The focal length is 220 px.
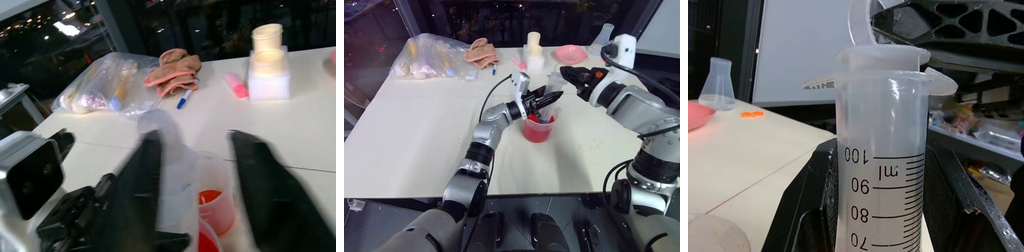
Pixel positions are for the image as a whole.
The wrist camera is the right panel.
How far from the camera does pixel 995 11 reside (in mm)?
70

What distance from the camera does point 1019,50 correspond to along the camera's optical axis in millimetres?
69

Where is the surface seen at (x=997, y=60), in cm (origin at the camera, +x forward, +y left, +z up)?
(7.3, -4.8, 2.2)

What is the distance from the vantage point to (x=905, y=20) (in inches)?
2.91

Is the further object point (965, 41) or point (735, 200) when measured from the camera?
point (735, 200)

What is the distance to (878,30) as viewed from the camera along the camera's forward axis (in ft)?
0.26

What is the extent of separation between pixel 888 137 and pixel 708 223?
0.27 m

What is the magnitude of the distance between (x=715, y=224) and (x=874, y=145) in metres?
0.26

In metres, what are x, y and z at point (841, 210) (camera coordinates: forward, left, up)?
(0.082, 0.006, -0.033)

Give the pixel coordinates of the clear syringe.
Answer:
[880, 159]

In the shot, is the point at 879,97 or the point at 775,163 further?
the point at 775,163

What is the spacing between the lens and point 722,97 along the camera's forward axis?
600 mm

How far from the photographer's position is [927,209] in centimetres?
8.1

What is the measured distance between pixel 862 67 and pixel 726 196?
30.8 centimetres

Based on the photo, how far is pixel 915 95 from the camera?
0.240 ft

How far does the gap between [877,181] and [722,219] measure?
0.861 feet

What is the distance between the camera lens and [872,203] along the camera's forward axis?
74 millimetres

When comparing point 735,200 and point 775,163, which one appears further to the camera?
point 775,163
